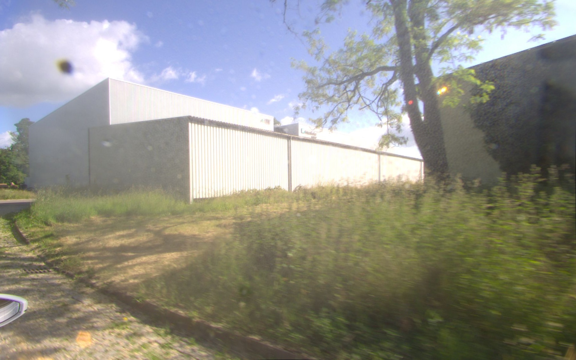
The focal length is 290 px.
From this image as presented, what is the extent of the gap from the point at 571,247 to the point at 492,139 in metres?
7.06

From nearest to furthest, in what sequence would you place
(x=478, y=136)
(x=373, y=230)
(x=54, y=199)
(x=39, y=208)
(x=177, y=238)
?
(x=373, y=230), (x=177, y=238), (x=478, y=136), (x=39, y=208), (x=54, y=199)

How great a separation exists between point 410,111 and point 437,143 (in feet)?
3.64

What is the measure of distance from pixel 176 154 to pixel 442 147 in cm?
1237

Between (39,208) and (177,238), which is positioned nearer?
(177,238)

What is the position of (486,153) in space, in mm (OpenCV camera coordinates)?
(6373, -1003, 9468)

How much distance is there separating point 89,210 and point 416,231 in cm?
1151

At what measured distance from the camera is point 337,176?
82.1 feet

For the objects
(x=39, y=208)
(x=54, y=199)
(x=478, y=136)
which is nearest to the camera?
(x=478, y=136)

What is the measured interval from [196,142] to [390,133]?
9219mm

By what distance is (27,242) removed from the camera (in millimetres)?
7705

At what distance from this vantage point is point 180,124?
49.1ft

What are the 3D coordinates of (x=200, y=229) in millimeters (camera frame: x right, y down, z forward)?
(-2410, 1169, 8061)

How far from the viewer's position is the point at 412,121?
7.90 m

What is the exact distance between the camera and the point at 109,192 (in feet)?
47.1

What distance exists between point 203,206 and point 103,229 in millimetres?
4228

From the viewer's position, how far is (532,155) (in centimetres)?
867

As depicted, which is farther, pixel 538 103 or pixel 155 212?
pixel 155 212

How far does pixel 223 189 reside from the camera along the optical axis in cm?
1593

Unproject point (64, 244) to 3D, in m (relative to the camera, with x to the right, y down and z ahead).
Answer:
(-5.45, 1.37, 7.18)

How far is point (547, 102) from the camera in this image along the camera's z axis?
837 centimetres

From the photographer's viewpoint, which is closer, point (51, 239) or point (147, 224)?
point (51, 239)

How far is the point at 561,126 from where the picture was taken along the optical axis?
8.13 meters
